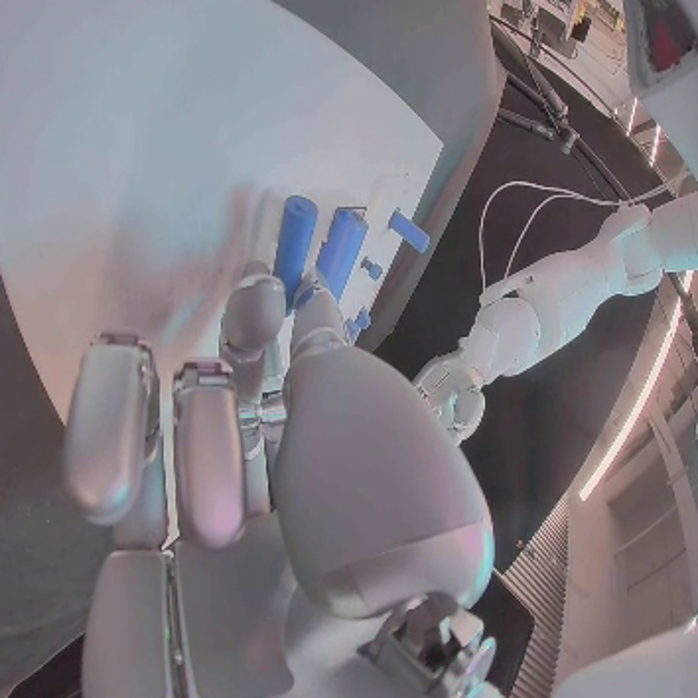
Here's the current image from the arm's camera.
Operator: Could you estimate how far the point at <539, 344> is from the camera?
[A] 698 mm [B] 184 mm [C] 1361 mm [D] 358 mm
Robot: [D]
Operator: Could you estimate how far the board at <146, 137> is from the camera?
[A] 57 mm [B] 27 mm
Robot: [A]
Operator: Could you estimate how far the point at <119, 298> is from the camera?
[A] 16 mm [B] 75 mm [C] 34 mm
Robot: [B]
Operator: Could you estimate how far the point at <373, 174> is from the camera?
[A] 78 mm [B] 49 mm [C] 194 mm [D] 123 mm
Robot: [C]
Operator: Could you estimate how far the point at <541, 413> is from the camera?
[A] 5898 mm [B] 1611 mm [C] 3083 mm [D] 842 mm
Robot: [D]
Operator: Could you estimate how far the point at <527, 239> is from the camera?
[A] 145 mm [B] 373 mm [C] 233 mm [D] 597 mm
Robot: [D]
